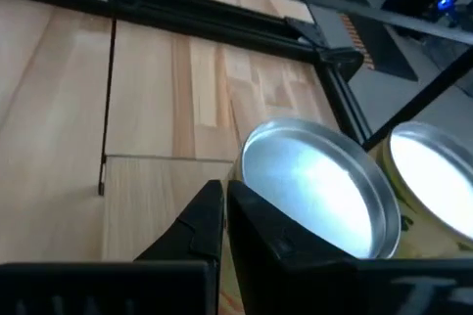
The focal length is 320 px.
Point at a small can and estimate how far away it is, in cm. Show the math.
Location: (304, 165)
Edges: (250, 135), (399, 228)
Size in the image = √((399 - 250)² + (228 - 135)²) = 176 px
Actual size ≈ 7.0 cm
Depth = focal length × actual size / size in the image = 320 × 7.0 / 176 = 12.7 cm
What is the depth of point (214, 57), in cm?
39.8
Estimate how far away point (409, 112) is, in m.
0.215
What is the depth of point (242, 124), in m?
0.340
